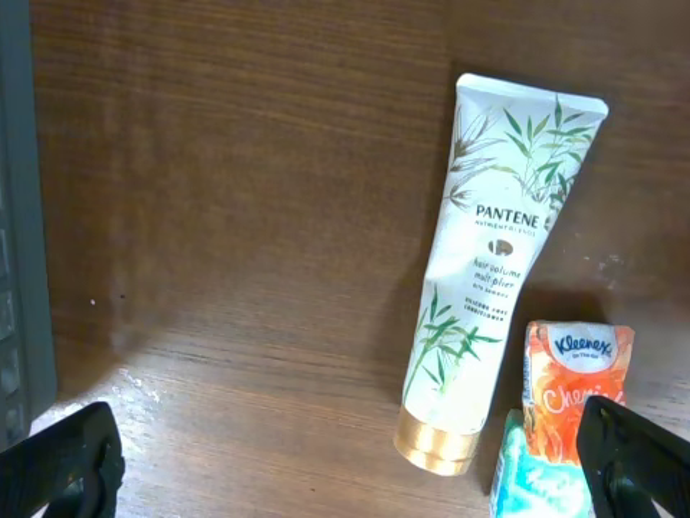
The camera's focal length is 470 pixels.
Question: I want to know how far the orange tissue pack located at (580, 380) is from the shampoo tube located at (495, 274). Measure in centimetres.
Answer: 8 cm

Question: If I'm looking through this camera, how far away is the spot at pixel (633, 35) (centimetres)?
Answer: 23 cm

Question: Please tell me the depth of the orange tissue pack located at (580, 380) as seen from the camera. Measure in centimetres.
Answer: 25 cm

